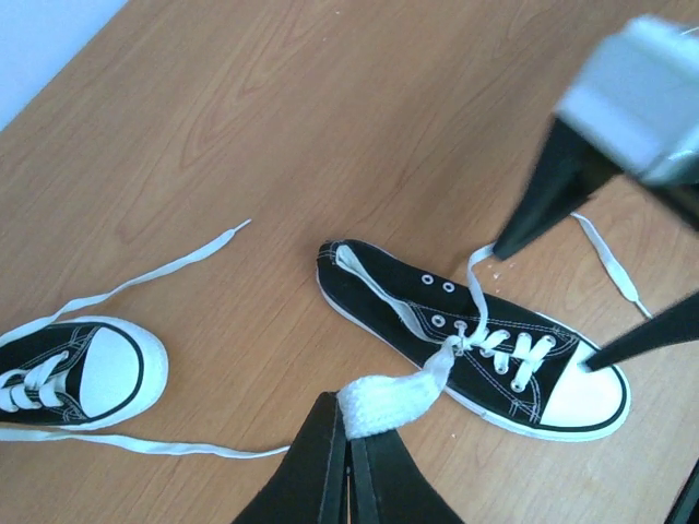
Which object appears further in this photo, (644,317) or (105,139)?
(105,139)

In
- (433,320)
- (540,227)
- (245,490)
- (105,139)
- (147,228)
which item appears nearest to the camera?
(540,227)

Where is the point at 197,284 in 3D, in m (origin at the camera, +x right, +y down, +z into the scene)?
(-0.135, 0.018, 0.390)

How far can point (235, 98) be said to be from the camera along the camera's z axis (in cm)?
43.8

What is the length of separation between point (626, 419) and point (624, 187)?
0.200 metres

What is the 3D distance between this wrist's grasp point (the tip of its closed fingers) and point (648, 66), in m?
0.119

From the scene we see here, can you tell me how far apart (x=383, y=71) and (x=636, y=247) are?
0.287 meters

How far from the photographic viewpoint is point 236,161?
1.375ft

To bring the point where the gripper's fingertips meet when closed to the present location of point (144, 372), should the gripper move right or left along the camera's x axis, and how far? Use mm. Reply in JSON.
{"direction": "left", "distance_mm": 158}

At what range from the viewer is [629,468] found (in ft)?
1.058

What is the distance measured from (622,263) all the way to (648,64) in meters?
0.301

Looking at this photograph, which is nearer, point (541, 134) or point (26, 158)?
point (541, 134)

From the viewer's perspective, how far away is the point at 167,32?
0.467m

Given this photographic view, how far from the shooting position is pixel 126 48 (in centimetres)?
46.6

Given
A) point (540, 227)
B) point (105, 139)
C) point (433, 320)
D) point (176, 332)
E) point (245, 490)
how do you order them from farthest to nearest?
point (105, 139) → point (176, 332) → point (245, 490) → point (433, 320) → point (540, 227)

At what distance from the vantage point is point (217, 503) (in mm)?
340

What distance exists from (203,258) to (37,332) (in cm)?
15.1

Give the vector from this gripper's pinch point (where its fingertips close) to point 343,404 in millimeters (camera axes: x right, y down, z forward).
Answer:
(-1, -7, -13)

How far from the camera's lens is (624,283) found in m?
0.358

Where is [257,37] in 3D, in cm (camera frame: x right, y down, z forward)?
(-9.5, -24.3, 45.5)

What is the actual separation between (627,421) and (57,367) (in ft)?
1.486

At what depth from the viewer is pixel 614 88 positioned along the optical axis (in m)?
0.119

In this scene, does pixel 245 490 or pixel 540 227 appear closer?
pixel 540 227

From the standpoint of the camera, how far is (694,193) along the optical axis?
15.0 cm

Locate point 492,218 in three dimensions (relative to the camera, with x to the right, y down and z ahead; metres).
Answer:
(0.132, -0.041, 0.383)

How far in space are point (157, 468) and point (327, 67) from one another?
0.407 metres

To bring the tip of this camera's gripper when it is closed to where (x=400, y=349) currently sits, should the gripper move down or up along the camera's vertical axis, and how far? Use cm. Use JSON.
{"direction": "down", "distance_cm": 3.2}
